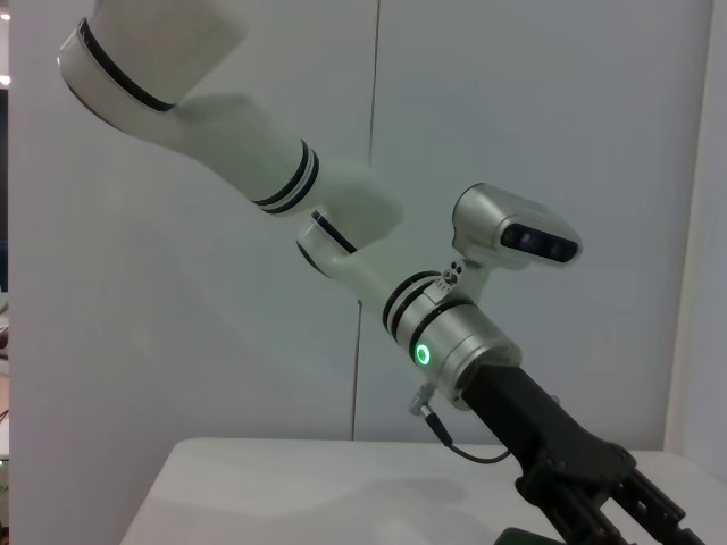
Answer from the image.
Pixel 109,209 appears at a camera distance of seven hundred forty-three millimetres.
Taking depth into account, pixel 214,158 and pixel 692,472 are six hundred seventeen millimetres apart.
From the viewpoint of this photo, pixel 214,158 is four hundred fifty-four millimetres away.
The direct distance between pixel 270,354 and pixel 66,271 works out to two hundred thirty-seven millimetres.
